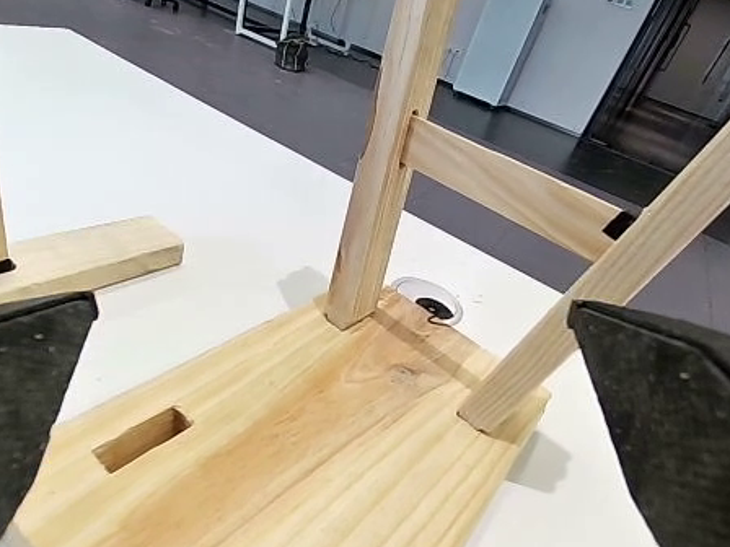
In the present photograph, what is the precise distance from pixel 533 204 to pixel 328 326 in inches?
5.08

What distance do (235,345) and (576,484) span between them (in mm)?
194

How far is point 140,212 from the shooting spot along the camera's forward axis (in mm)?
361

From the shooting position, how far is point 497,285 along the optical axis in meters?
0.447

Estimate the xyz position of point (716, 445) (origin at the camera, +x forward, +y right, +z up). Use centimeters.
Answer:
(6.4, 4.3, -2.1)

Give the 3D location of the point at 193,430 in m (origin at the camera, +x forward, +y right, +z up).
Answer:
(0.198, -0.070, -0.064)

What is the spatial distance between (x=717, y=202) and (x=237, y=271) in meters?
0.265

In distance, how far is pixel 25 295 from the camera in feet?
0.805

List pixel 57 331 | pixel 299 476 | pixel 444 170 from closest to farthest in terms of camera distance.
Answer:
pixel 57 331 → pixel 299 476 → pixel 444 170

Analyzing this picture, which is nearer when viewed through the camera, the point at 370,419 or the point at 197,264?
the point at 370,419

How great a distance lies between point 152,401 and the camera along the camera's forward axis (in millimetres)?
203

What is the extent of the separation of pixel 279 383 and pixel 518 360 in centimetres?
11.5

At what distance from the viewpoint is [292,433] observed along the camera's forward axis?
0.212 metres

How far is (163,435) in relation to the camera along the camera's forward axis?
0.664 feet

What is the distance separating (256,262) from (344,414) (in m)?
0.158

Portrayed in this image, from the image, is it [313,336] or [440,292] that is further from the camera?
[440,292]

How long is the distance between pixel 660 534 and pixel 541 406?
221 mm

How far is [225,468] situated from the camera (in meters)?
0.189

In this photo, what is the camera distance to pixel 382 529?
0.189 meters

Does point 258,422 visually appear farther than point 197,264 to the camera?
No

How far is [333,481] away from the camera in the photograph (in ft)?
0.655

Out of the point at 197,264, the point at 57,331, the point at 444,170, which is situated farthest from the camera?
the point at 197,264

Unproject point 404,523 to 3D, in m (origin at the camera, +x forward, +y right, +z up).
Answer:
(0.195, 0.015, -0.098)
